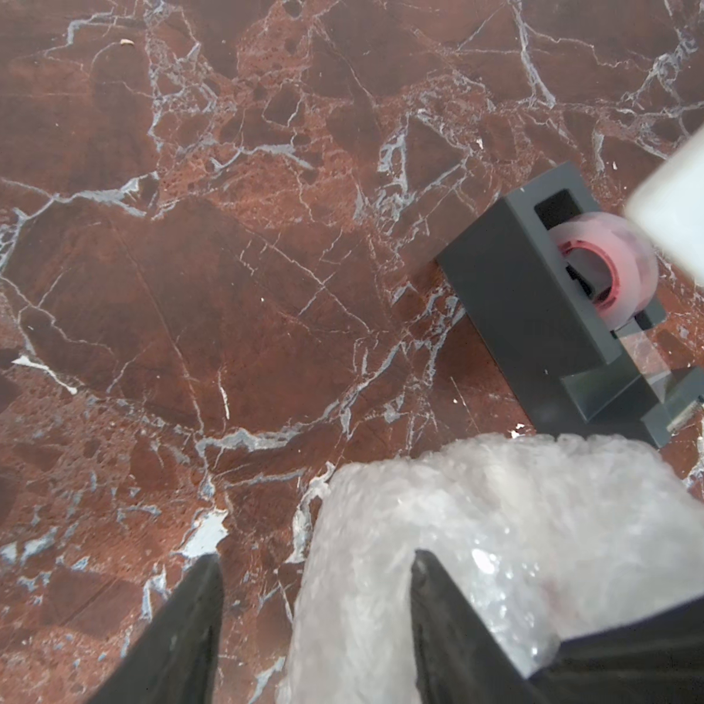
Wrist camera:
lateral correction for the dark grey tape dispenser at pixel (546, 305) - right
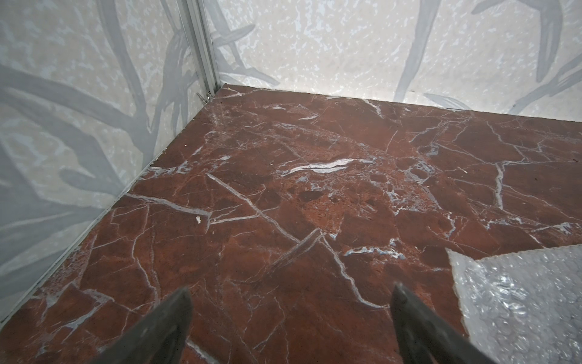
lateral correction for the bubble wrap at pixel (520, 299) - right
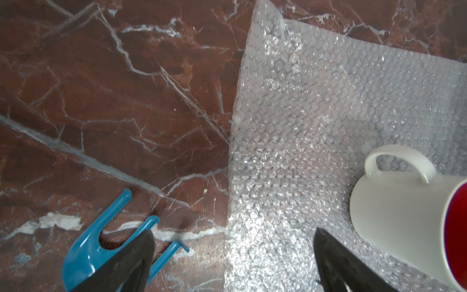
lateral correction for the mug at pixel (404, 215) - right
